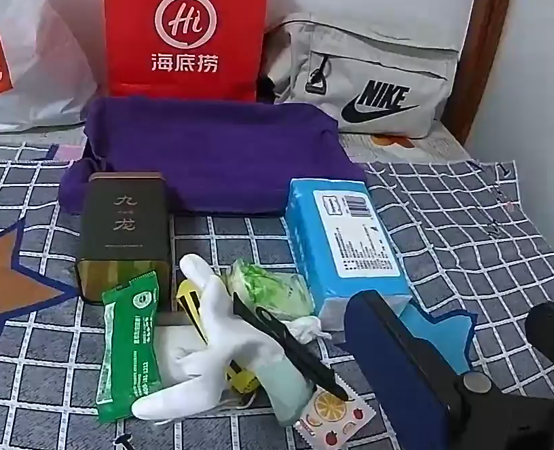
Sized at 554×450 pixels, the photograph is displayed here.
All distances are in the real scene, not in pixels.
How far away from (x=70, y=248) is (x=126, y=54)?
307mm

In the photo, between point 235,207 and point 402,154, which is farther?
point 402,154

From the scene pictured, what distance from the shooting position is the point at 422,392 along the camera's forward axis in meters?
0.078

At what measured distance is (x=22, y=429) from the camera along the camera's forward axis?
24.3cm

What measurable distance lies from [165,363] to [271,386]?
0.079 m

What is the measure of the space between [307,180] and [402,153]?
0.287 m

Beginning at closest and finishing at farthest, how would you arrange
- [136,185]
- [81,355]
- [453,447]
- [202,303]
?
[453,447] < [202,303] < [81,355] < [136,185]

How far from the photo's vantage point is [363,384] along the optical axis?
0.345 meters

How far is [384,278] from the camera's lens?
1.206 ft

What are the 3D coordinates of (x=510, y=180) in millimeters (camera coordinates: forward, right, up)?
(682, 438, 64)

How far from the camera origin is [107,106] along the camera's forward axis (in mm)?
535

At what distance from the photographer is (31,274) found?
34.3cm

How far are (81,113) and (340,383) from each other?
48.5 cm

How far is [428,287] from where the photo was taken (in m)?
0.445

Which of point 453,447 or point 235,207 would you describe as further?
point 235,207

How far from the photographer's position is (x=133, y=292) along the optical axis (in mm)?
328

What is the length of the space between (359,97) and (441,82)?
0.571ft

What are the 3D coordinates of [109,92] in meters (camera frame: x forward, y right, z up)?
(0.569, -0.248, 0.199)

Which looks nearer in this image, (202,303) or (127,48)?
(202,303)

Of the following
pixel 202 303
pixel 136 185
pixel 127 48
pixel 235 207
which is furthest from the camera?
pixel 127 48

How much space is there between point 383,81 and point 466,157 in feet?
0.738

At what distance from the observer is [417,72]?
25.28 inches

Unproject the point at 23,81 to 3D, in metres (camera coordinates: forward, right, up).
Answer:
(0.430, -0.313, 0.178)
